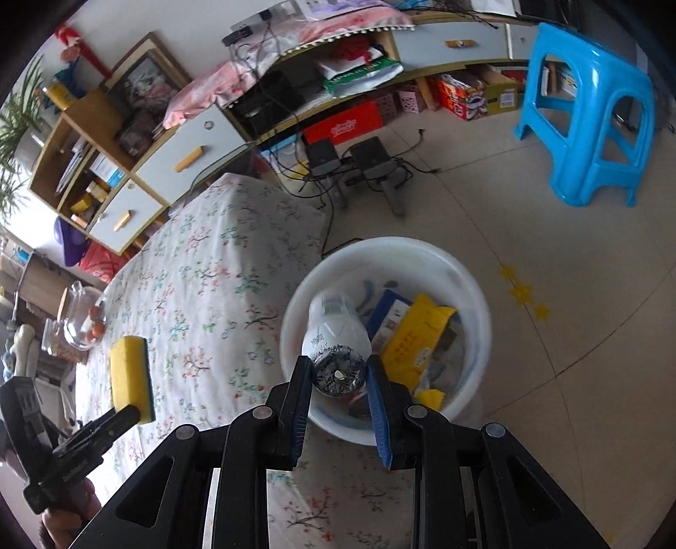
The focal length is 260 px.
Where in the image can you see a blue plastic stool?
(587, 114)

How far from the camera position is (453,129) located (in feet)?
2.301

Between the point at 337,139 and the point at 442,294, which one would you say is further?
the point at 337,139

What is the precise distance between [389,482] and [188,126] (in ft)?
3.138

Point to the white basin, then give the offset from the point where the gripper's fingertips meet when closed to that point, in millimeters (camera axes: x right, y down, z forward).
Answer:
(405, 253), offset (65, -80, 121)

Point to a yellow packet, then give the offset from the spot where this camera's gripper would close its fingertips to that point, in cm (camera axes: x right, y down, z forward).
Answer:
(416, 338), offset (8.5, 0.9, 15.2)

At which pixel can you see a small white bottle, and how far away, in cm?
(336,333), 12.1 cm

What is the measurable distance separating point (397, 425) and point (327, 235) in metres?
0.657

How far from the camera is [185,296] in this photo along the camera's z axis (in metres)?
0.321

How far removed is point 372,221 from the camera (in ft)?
2.164

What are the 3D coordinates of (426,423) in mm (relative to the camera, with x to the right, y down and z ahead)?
(26, 38, 70)

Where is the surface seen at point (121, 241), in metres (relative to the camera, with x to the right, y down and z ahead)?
(-0.931, -0.238, 0.803)

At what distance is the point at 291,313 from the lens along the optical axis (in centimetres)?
25.5

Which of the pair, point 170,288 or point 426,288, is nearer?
point 426,288

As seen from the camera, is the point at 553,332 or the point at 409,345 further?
the point at 553,332

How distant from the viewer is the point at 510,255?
496 millimetres

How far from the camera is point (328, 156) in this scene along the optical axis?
66.0cm

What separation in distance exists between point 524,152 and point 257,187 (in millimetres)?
789

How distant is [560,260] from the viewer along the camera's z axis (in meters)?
0.440

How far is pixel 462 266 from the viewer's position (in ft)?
0.687

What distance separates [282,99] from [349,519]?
3.040ft

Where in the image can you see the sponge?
[129, 378]
